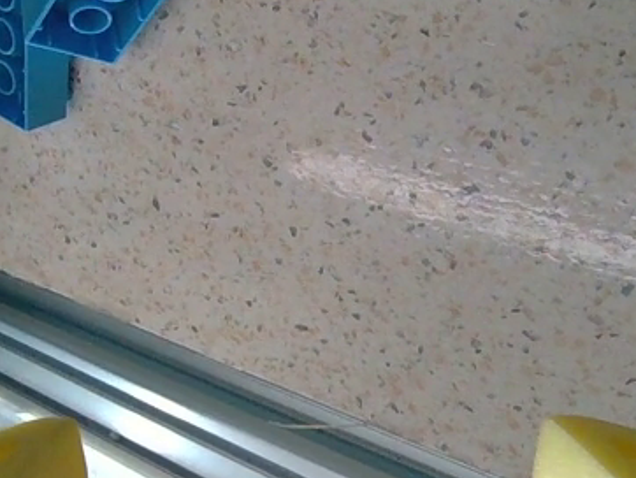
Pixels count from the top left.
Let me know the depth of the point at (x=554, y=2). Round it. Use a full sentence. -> Relative to the camera, the point at (x=554, y=2) sits at a depth of 16 cm.
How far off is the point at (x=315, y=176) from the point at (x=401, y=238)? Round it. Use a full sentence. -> The segment joining the point at (x=401, y=238) and the point at (x=315, y=176) has a length of 3 cm.
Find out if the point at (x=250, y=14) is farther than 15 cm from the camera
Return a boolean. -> true
